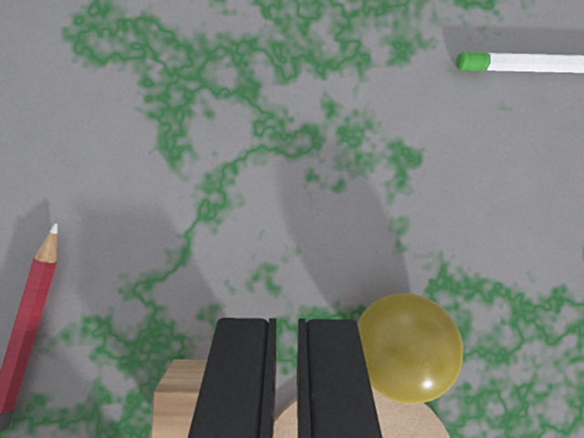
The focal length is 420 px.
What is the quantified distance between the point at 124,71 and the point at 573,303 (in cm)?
23.2

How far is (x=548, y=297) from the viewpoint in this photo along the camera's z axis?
0.645 ft

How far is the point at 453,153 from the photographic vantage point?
0.633 ft

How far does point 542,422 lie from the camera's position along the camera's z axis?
0.20m

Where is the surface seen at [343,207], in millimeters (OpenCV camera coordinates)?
(23, -5, 190)

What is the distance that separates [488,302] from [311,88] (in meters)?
0.13

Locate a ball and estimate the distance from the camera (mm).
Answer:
[410, 348], 150 mm

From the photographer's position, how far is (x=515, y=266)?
19.5 cm

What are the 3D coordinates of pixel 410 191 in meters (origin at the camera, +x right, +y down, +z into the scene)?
(0.054, -0.013, 0.192)

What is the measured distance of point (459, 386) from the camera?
0.636 ft

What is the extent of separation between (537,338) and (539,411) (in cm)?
3.4

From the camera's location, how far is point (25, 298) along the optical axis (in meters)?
0.17

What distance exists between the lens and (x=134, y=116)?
183mm

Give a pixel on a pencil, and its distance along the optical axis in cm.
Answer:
[26, 326], 17.2 cm

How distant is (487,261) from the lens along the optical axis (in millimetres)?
194

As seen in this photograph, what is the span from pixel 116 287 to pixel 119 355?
30mm
